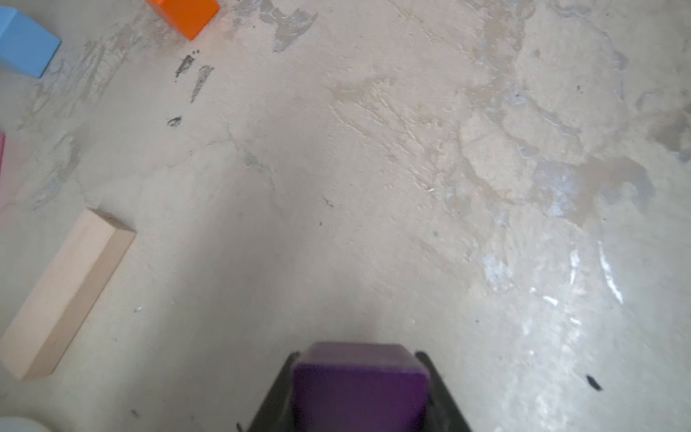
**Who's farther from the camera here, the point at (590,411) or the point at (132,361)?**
point at (132,361)

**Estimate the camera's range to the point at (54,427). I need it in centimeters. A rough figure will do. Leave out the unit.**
17

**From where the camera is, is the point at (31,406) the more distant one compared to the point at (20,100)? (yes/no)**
No.

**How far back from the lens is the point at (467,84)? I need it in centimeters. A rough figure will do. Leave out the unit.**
15

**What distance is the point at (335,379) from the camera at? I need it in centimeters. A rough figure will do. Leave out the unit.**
7

